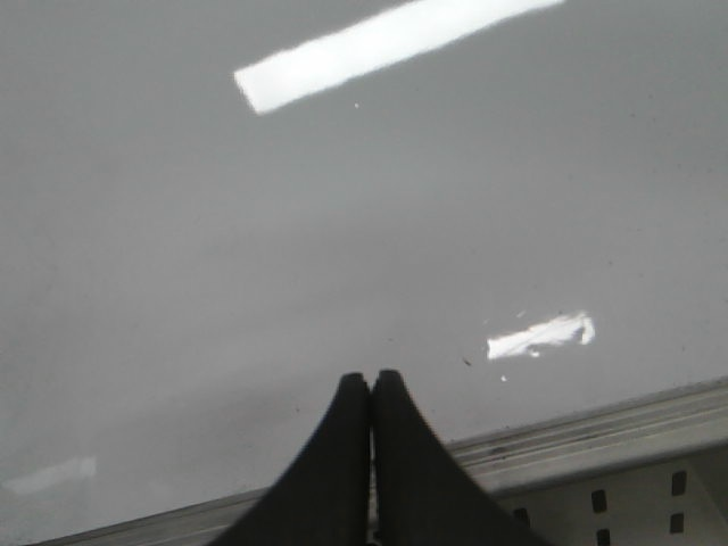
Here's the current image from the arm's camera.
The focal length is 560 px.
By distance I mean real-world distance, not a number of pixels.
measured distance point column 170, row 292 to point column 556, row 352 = 0.14 m.
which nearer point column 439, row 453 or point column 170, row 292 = Point column 439, row 453.
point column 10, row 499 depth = 0.21 m.
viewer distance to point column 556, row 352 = 0.19 m.
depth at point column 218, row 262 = 0.21 m.
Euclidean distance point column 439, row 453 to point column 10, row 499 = 0.20 m.
